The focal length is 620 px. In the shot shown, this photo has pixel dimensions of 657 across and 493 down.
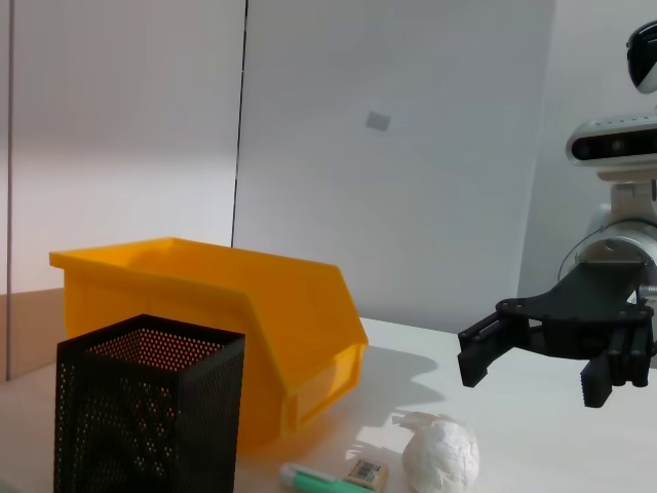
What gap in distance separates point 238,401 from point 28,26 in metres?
0.352

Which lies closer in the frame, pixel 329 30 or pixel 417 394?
pixel 417 394

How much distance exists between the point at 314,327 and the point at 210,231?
0.344 metres

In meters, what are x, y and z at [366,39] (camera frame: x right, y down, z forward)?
(0.059, -0.270, 0.808)

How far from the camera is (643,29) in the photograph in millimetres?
1820

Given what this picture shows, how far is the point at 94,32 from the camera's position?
1.883 ft

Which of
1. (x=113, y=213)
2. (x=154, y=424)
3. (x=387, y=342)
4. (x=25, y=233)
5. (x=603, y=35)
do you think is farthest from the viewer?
(x=603, y=35)

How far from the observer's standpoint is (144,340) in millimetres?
376

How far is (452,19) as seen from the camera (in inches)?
30.62

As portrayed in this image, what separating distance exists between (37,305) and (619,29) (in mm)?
2279

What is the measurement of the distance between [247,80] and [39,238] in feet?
1.339

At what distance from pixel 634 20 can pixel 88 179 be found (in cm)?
221.8

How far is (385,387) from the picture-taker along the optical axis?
0.589m

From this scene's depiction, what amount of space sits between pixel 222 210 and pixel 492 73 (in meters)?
0.389

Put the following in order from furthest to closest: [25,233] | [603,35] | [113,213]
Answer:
[603,35] > [113,213] > [25,233]

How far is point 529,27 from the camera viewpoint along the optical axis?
2.484 ft

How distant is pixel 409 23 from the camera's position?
792 mm

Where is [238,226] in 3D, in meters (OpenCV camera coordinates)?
(-0.117, -0.032, 0.886)

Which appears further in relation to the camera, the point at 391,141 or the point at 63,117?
the point at 391,141

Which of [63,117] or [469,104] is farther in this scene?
[469,104]

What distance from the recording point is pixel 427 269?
0.824m

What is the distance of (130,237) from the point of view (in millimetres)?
663

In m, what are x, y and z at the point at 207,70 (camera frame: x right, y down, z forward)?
(-0.139, -0.219, 0.768)
